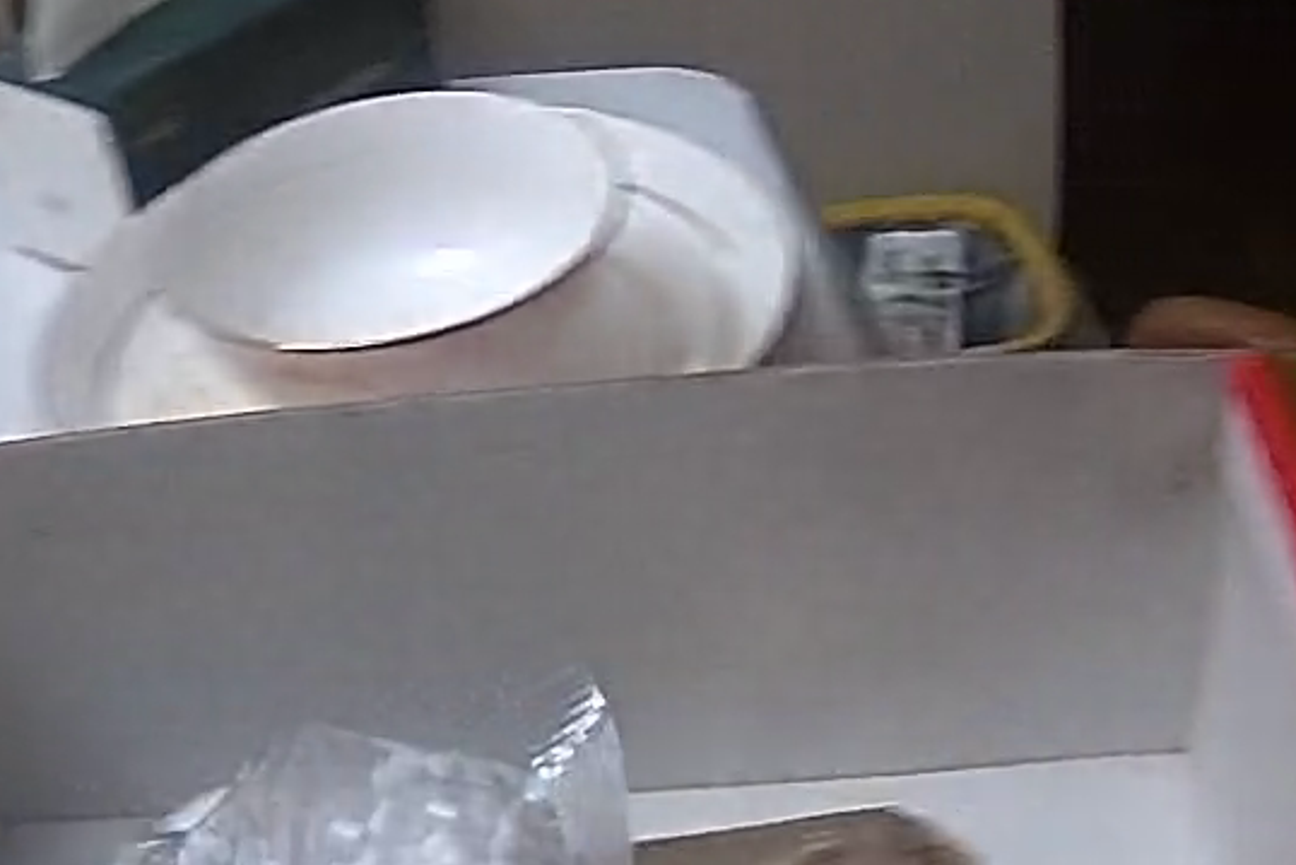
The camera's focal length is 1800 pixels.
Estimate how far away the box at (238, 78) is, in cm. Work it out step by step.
Real span ≈ 16.0 cm
Opposite edges: (0, 175), (425, 4)
Span in the image = sqrt((425 - 0)^2 + (175 - 4)^2) = 458 px
Depth = focal length * real span / span in the image = 1800 * 16.0 / 458 = 62.9 cm
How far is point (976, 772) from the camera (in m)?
0.38
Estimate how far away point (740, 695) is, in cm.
37.1
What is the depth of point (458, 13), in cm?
133.4
